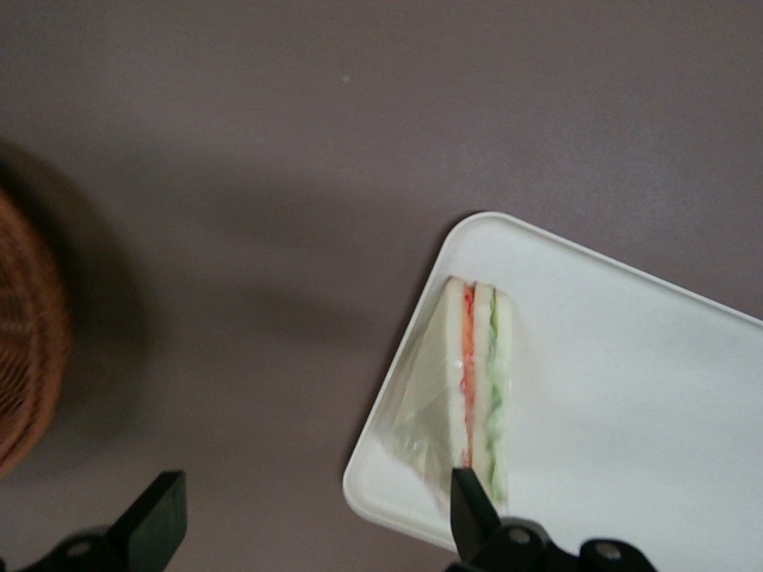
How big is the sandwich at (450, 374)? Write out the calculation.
True size ~ 15.5 cm
Opposite edges: (448, 495), (453, 278)
Size in pixels = sqrt((453 - 448)**2 + (495 - 278)**2) = 217 px
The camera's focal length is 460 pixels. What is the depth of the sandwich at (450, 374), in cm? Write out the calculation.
Depth = focal length * true size / size in pixels = 460 * 15.5 / 217 = 32.9 cm
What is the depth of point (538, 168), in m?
0.322
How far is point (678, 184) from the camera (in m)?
0.320
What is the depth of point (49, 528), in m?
0.408
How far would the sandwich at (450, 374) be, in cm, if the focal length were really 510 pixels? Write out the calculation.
Depth = focal length * true size / size in pixels = 510 * 15.5 / 217 = 36.4 cm
